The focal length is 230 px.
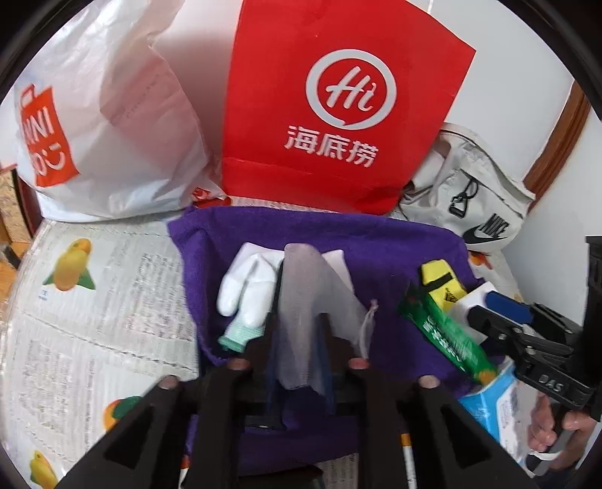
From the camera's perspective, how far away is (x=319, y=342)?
0.324 feet

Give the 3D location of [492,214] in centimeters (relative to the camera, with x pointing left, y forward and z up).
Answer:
(-31.5, 26.7, 7.6)

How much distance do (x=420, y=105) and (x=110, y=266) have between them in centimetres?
34.5

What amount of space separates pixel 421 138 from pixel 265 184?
187 mm

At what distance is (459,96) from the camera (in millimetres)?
242

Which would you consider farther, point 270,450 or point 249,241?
point 249,241

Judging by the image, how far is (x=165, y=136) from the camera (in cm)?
15.7

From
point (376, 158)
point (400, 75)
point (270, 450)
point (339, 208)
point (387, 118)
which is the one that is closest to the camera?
point (270, 450)

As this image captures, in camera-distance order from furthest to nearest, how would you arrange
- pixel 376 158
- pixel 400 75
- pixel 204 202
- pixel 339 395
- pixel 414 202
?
pixel 414 202 > pixel 204 202 > pixel 376 158 > pixel 400 75 > pixel 339 395

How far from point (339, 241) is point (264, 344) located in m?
0.176

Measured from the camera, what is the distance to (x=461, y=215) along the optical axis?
0.898 feet

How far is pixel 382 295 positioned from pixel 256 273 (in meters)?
0.134

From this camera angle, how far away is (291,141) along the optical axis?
0.687ft

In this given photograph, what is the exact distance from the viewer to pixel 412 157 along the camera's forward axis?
0.221 metres

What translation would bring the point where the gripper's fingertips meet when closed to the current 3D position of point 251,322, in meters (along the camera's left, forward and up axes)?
(0.032, 0.026, -0.008)

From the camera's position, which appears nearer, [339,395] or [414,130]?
[339,395]

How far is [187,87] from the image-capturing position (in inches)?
8.05

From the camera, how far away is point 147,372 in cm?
13.5

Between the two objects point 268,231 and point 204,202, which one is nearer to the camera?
point 268,231

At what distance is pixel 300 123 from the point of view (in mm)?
194

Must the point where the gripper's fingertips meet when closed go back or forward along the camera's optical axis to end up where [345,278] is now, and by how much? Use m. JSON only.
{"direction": "forward", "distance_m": 0.053}

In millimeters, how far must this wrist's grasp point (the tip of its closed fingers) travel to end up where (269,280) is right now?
51

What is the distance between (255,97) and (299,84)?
4.2 cm

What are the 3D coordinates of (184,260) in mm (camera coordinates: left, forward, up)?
(89, 167, 0)

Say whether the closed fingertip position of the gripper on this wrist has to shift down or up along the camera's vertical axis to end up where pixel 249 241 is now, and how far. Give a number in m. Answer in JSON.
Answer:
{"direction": "up", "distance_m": 0.053}

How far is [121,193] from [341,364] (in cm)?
22.2

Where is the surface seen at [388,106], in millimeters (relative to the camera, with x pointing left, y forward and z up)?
(-87, 173, 149)
